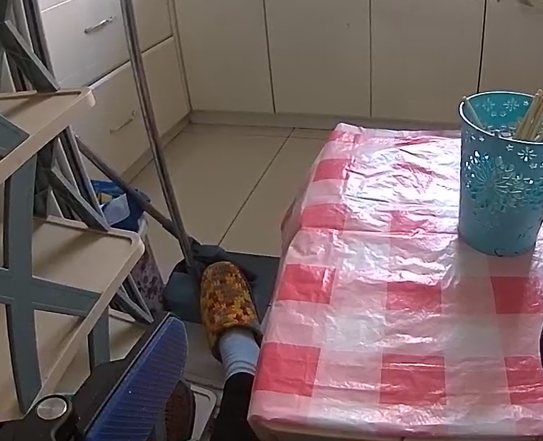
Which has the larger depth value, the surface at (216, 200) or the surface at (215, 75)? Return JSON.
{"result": "surface at (215, 75)"}
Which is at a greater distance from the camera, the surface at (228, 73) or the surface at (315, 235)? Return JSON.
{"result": "surface at (228, 73)"}
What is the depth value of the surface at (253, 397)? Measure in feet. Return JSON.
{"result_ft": 1.2}
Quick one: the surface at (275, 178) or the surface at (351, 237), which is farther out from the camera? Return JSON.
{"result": "surface at (275, 178)"}
